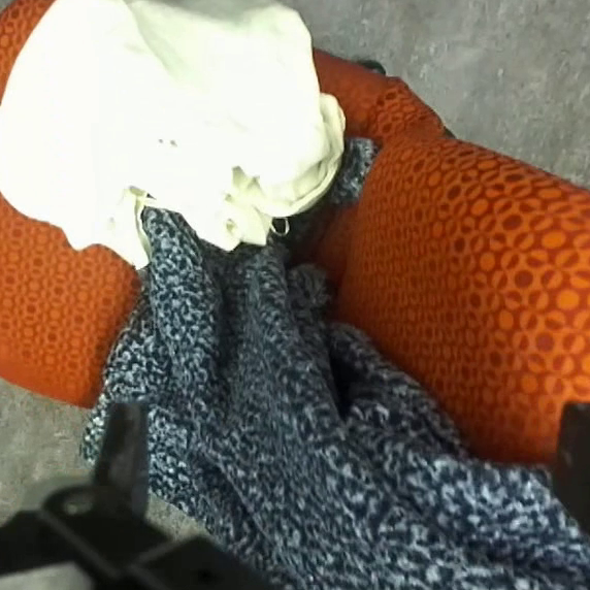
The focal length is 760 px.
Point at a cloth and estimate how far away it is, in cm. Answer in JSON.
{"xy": [177, 119], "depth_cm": 72.8}
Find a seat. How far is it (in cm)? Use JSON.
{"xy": [507, 286], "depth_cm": 48.6}
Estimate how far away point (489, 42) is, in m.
1.269
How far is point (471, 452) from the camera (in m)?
0.537
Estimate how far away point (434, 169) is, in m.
0.570
